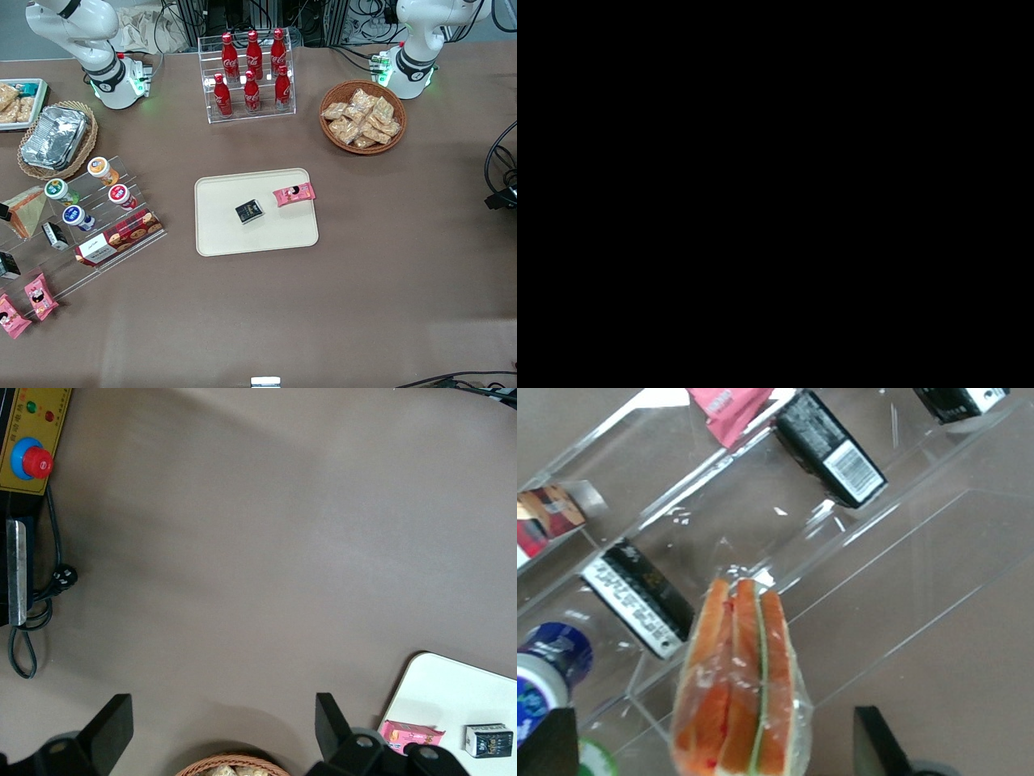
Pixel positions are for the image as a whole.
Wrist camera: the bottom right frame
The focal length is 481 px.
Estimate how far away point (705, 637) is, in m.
0.238
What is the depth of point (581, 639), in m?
0.336
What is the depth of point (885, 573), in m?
0.431
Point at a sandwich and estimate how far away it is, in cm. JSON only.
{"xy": [741, 714], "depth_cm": 19.4}
